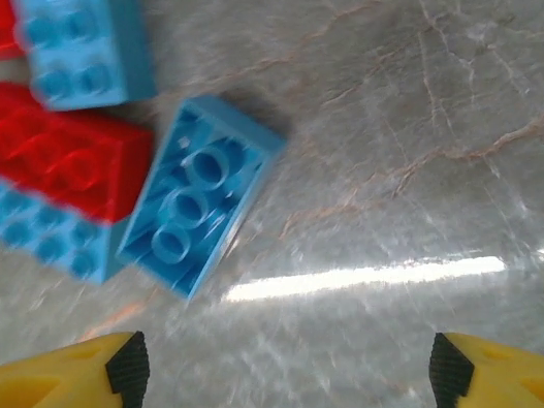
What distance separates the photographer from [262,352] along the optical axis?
175 millimetres

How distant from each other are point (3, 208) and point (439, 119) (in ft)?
0.540

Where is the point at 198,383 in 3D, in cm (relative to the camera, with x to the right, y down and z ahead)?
(-3.5, 8.5, 19.3)

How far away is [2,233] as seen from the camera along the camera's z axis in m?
0.167

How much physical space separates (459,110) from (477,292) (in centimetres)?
6.4

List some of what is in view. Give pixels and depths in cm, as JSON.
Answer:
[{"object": "overturned light blue lego", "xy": [201, 208], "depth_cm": 13.5}, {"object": "grey marbled tabletop", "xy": [417, 110], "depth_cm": 12.3}, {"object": "red lego", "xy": [56, 161], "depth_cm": 14.5}]

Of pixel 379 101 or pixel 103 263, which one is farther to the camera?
pixel 103 263

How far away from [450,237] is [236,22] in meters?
0.100

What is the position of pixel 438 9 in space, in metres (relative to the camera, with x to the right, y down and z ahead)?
(0.047, -0.055, 0.112)

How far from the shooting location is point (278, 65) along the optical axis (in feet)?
0.429

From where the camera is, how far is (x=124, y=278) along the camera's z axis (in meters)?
0.183

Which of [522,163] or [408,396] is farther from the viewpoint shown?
[408,396]

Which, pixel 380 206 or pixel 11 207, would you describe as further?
pixel 11 207

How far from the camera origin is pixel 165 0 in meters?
0.134

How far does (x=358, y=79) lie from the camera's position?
0.125m

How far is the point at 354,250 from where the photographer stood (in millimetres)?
145

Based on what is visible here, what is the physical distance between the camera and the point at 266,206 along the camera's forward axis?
0.149 m

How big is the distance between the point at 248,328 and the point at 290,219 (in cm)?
5.6
